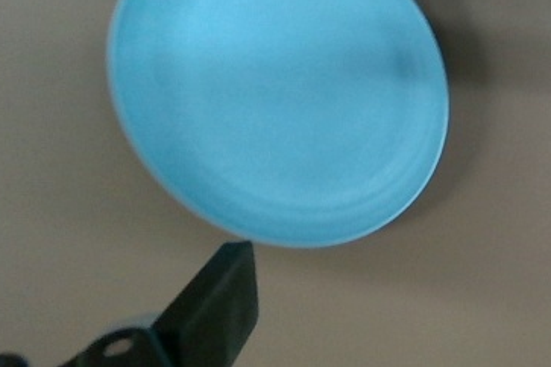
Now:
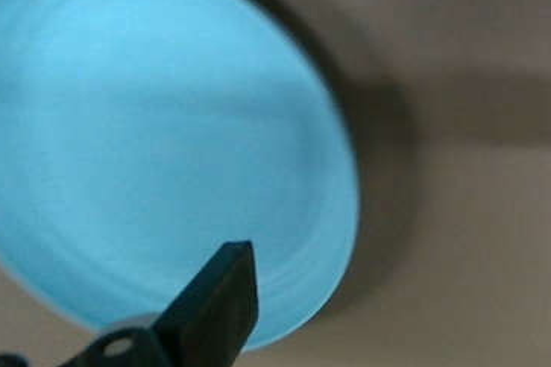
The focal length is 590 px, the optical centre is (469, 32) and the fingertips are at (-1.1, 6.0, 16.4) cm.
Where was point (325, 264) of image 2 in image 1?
[410, 175]
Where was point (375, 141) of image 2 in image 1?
[458, 75]
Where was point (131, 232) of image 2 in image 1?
[249, 149]
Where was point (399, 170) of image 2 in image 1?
[474, 100]
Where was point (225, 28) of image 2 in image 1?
out of view
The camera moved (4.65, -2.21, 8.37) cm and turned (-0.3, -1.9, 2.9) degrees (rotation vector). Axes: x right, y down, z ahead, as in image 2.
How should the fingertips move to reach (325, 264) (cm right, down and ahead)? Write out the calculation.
Match in image 1: (410, 175)
Lens distortion: small
With the camera's turn undone = (410, 175) rotated by (0.3, 1.9, -2.9) degrees = (437, 174)
Shift in x = 437 - 325 = 112 px
Pixels from centre = 437 - 469 = -32 px
Depth = (focal length * move right - pixels from centre * move ahead) / shift = (590 * 4.65 - (-32) * 8.37) / 112 = (2743.5 - (-267.84)) / 112 = 3011.34 / 112 = 26.9 cm
Right of the camera = (x - centre x) * depth / focal length = (325 - 469) * 26.9 / 590 = -6.6 cm
Down from the camera = (y - centre y) * depth / focal length = (264 - 32) * 26.9 / 590 = 10.6 cm
From the fingertips = (right, down, depth) - fingertips = (-6.6, 10.6, 26.9) - (-1.1, 6.0, 16.4) = (-5.5, 4.6, 10.5) cm
Would the fingertips close on that exact spot? no
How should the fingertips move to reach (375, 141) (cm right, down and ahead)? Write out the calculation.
Match in image 1: (458, 75)
Lens distortion: small
With the camera's turn undone = (458, 75) rotated by (0.3, 1.9, -2.9) degrees = (480, 72)
Shift in x = 480 - 375 = 105 px
Pixels from centre = 480 - 469 = 11 px
Depth = (focal length * move right - pixels from centre * move ahead) / shift = (590 * 4.65 - 11 * 8.37) / 105 = (2743.5 - 92.07) / 105 = 2651.43 / 105 = 25.3 cm
Right of the camera = (x - centre x) * depth / focal length = (375 - 469) * 25.3 / 590 = -4.0 cm
Down from the camera = (y - centre y) * depth / focal length = (141 - 32) * 25.3 / 590 = 4.7 cm
From the fingertips = (right, down, depth) - fingertips = (-4.0, 4.7, 25.3) - (-1.1, 6.0, 16.4) = (-2.9, -1.3, 8.9) cm
Would the fingertips close on that exact spot? no
